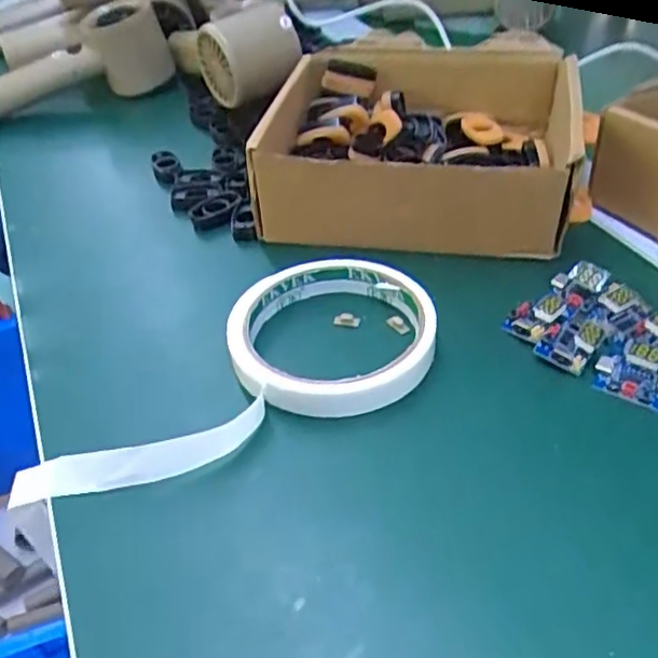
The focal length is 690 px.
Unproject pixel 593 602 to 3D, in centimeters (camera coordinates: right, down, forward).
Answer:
(8.6, 8.9, 22.4)

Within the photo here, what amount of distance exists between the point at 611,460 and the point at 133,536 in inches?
7.19

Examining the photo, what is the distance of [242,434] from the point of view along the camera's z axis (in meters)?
0.276

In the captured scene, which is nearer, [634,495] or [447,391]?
[634,495]

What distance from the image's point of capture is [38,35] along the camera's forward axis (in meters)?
0.586

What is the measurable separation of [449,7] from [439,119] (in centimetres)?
22.7

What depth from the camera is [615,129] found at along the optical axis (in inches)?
13.93

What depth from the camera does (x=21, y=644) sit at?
0.602 meters

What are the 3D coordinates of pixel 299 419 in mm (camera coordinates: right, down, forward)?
(-12, 38, 289)

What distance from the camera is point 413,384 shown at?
29.1 centimetres

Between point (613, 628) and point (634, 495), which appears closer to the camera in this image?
point (613, 628)

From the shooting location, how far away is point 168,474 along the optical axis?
265mm

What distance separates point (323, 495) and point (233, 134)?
11.24 inches

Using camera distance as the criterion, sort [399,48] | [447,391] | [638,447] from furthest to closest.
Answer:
1. [399,48]
2. [447,391]
3. [638,447]

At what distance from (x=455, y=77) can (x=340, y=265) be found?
0.178m

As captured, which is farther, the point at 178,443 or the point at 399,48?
the point at 399,48

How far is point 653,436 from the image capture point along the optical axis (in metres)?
0.271

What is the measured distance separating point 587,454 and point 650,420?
32 mm

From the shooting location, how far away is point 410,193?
0.337 metres

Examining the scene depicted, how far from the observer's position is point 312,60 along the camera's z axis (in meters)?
0.429

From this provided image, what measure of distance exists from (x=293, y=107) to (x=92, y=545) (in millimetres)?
268

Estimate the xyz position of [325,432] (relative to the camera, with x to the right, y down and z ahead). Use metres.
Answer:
(-0.002, 0.043, 0.287)

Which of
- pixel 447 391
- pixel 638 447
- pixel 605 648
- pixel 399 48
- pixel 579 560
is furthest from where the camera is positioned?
pixel 399 48
